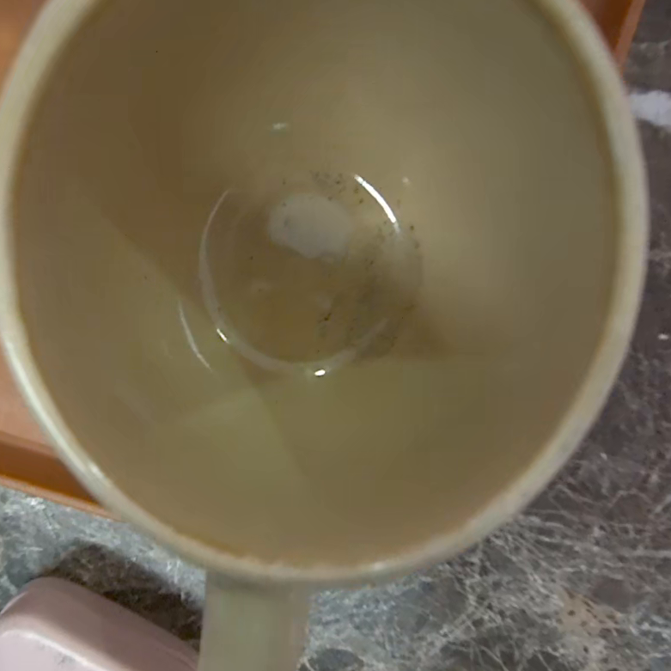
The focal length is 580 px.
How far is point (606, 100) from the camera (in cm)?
6.9
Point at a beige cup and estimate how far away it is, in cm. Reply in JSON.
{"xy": [314, 209], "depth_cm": 15.5}
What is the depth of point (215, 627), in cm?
9.6
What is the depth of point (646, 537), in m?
0.172
